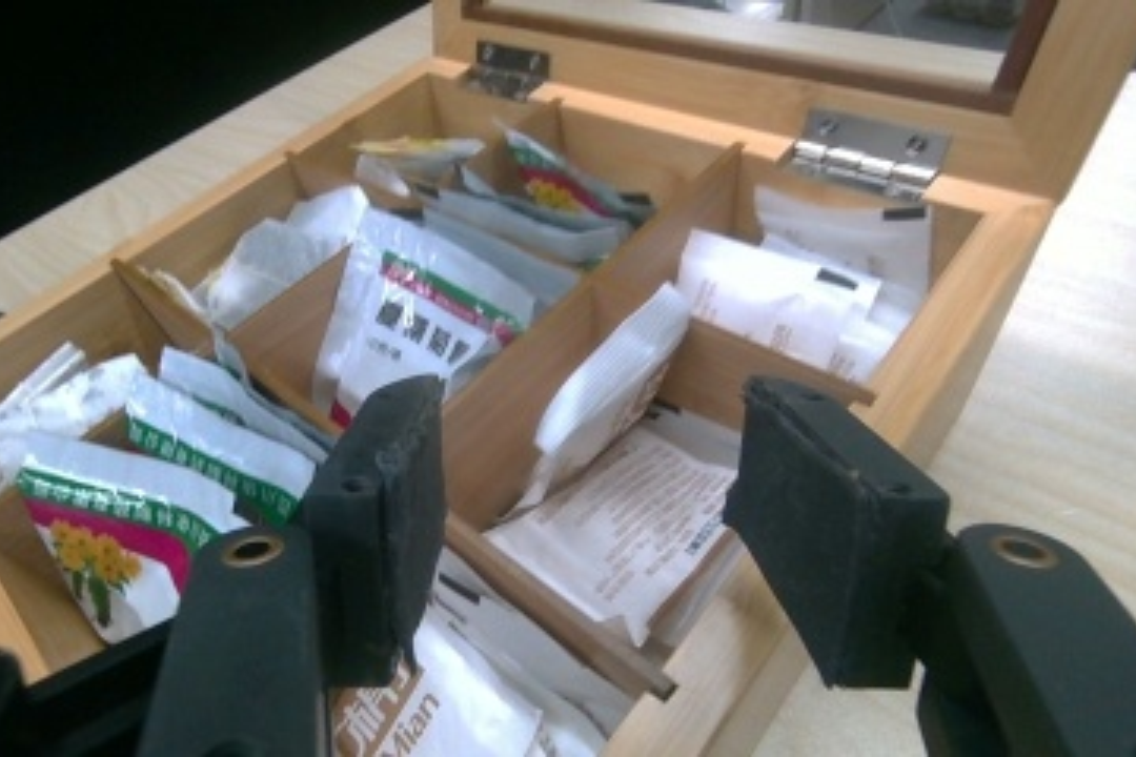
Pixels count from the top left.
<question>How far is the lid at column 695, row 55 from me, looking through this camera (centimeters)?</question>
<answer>about 21.2 cm</answer>
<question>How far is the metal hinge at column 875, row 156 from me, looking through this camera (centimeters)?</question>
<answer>about 18.5 cm</answer>
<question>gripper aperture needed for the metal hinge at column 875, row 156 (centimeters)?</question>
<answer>about 1.8 cm</answer>
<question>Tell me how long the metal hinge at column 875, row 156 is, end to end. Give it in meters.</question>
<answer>about 0.037 m</answer>
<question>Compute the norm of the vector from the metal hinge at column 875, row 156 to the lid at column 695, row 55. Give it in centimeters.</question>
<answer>about 6.4 cm</answer>
